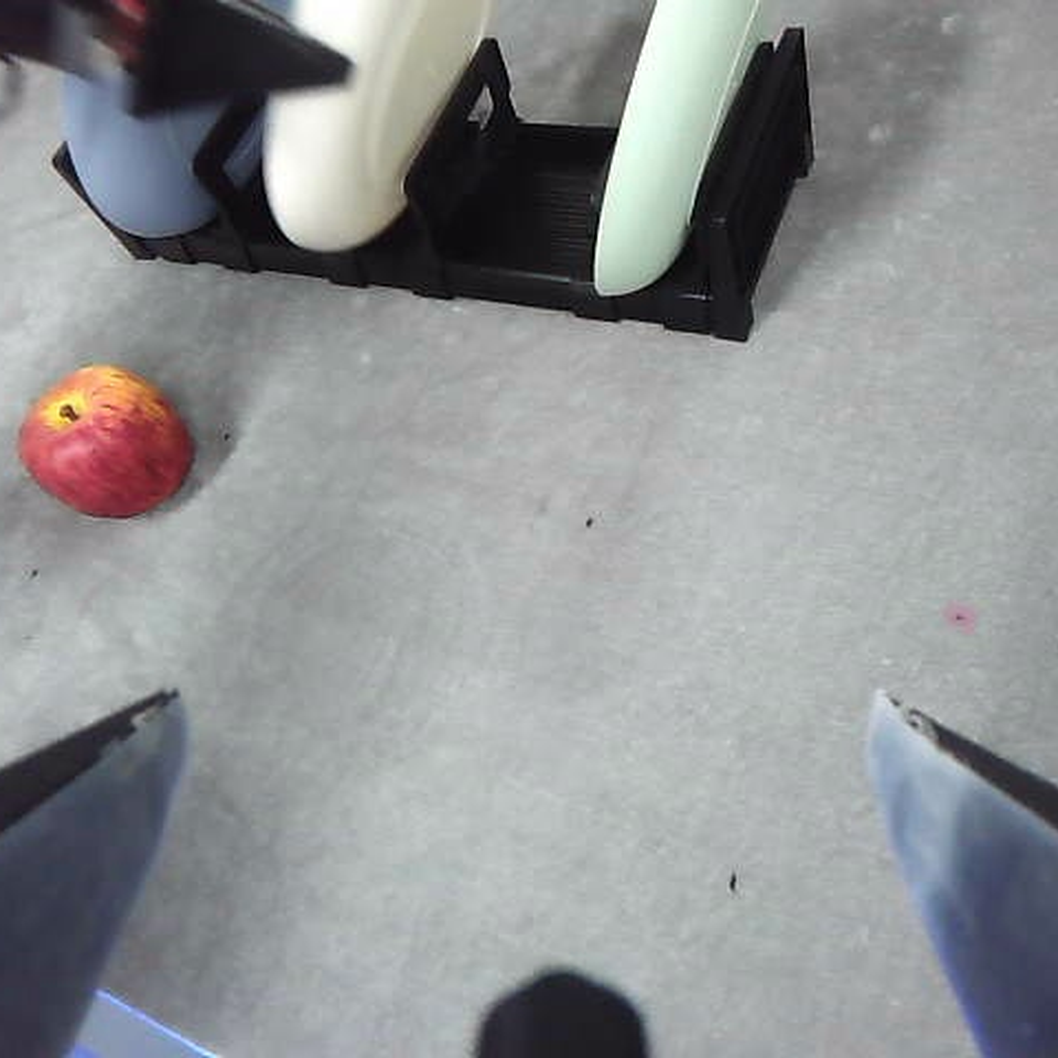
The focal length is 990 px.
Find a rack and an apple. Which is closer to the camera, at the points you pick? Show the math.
Rack: at (534, 199), depth ≈ 54.4 cm
Apple: at (106, 441), depth ≈ 47.4 cm
Depths: 47.4 < 54.4
Closer to the camera: apple
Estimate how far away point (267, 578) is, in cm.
48.1
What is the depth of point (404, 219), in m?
0.52
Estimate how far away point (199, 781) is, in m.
0.44
